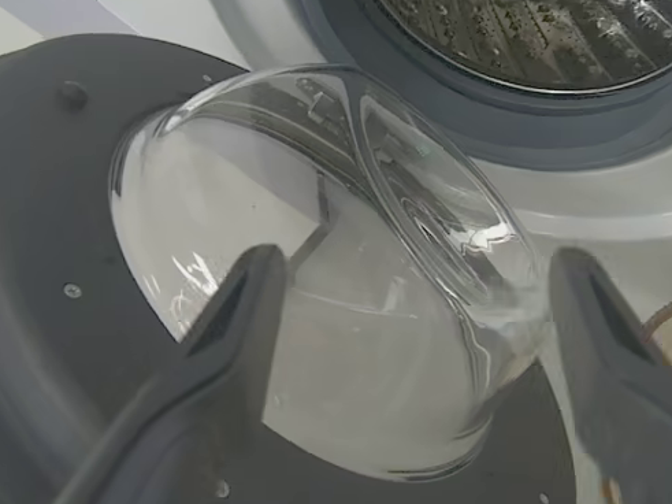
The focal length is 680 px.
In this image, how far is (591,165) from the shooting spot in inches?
20.37

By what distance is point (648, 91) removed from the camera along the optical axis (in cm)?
44.9

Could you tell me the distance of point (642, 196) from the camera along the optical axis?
528 mm

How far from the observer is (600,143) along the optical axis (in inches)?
19.39
